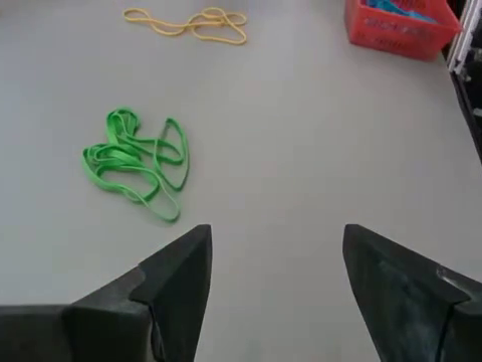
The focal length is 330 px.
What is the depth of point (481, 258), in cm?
28.7
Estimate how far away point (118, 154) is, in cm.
26.4
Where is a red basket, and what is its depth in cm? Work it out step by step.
Location: (382, 30)
Opposite edges: (347, 30), (460, 30)
Apparent size = 460 − 347 = 113 px
Physical size ≈ 14.5 cm
Depth = focal length × physical size ÷ apparent size = 330 × 14.5 ÷ 113 = 42.3 cm
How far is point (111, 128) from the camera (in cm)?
28.1
